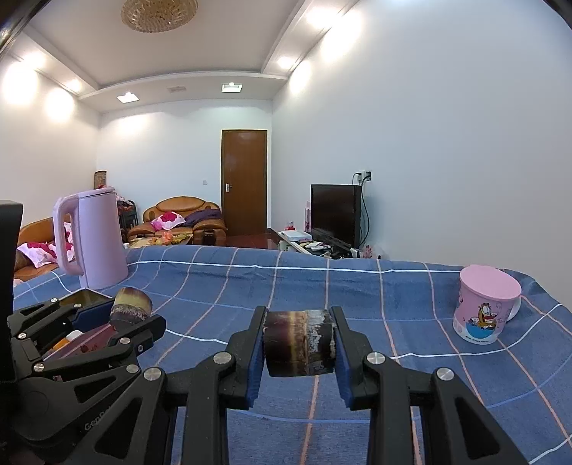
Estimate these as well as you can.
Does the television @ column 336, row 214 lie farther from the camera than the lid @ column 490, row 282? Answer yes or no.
Yes.
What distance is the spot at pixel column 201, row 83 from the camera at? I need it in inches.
~125 in.
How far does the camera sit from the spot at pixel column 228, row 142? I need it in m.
~4.11 m.
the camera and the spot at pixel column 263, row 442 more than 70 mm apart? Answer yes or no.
Yes.
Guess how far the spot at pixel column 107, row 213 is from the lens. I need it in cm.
~40 cm.
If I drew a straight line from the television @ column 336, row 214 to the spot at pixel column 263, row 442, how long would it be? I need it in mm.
~1751 mm.
